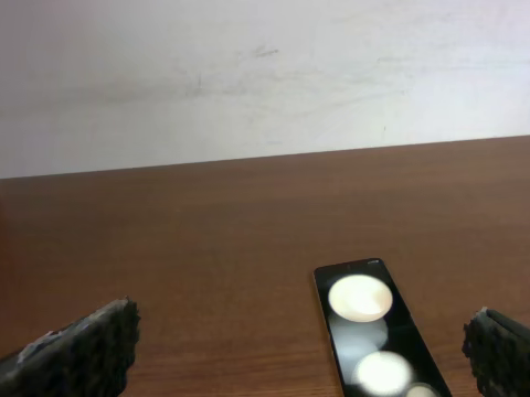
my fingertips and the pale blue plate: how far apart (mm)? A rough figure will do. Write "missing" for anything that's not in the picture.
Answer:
missing
